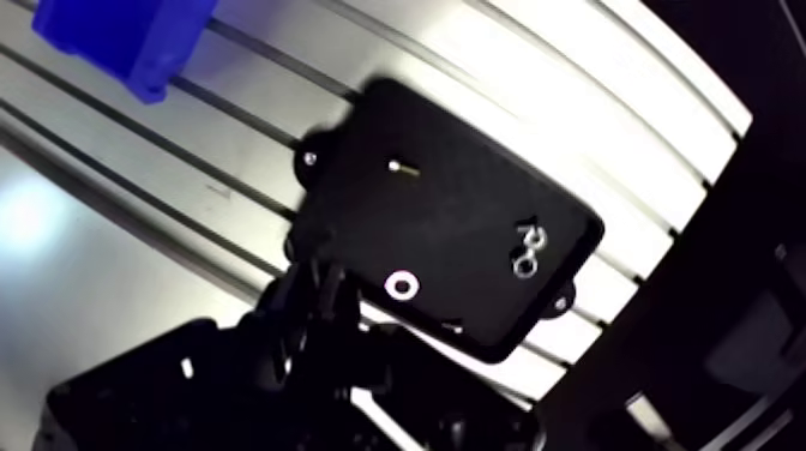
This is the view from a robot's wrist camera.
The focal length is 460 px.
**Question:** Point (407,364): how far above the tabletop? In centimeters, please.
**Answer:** 22.5 cm

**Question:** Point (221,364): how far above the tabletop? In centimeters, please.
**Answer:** 23.4 cm

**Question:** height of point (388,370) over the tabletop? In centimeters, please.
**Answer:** 22.3 cm

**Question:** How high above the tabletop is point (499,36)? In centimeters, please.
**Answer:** 0.0 cm

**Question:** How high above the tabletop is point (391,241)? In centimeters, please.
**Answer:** 0.0 cm

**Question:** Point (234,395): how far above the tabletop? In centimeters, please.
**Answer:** 24.6 cm

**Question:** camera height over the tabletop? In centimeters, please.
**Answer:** 31.5 cm

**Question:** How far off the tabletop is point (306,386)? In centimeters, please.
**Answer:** 23.8 cm

